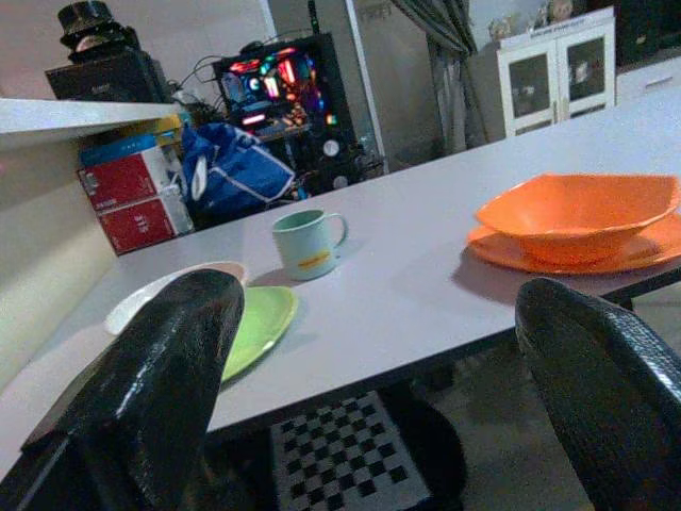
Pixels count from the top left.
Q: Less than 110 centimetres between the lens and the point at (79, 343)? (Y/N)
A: Y
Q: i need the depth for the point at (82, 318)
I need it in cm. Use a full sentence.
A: The distance from the camera to the point at (82, 318) is 66.2 centimetres.
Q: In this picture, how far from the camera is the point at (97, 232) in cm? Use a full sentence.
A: By my estimate, the point at (97, 232) is 95.5 centimetres from the camera.
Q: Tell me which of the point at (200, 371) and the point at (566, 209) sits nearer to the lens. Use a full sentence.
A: Comparing the point at (200, 371) and the point at (566, 209), the smaller distance from the camera belongs to the point at (200, 371).
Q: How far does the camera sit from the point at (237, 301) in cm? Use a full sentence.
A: The z-distance from the camera to the point at (237, 301) is 9.9 centimetres.
